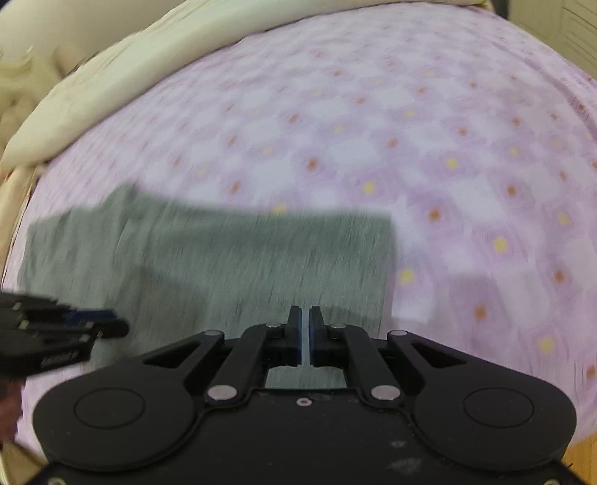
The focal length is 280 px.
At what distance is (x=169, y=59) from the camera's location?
49.3 centimetres

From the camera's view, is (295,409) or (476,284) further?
(476,284)

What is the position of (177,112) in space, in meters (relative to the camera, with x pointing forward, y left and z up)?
(0.396, 0.219, 0.242)

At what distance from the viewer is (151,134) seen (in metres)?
0.388

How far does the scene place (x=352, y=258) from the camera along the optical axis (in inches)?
8.06

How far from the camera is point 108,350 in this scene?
21.6 cm

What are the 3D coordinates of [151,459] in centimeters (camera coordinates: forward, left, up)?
(3.4, 2.8, -3.7)

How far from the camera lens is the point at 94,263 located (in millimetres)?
277

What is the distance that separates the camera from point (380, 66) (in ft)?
1.037

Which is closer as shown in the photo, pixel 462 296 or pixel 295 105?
pixel 462 296

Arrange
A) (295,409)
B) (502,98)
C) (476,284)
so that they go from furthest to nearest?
(502,98), (476,284), (295,409)

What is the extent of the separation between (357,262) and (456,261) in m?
0.075

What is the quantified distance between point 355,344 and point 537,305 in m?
0.166

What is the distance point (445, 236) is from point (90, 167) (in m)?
0.614

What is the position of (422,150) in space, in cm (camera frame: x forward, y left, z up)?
(23.1, -11.0, 9.7)

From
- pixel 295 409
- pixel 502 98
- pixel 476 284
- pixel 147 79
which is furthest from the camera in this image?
pixel 147 79

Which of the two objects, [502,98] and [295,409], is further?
[502,98]

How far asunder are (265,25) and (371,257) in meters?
0.606

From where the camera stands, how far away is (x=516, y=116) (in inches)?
8.77

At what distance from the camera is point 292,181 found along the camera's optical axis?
24.8cm

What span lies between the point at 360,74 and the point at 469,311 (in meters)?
0.323

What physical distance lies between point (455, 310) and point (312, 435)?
160 mm

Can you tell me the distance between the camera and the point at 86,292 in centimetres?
26.2
